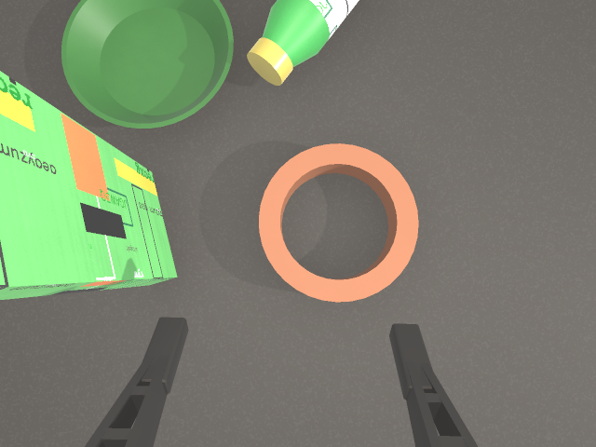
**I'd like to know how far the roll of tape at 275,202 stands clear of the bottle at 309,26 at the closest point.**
5.2 cm

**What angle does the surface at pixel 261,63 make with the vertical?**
0 degrees

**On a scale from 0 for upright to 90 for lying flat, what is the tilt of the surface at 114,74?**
90 degrees

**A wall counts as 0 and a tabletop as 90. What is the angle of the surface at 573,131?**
90 degrees

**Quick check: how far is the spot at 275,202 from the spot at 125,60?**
16.1 cm

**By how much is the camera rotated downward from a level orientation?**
83 degrees

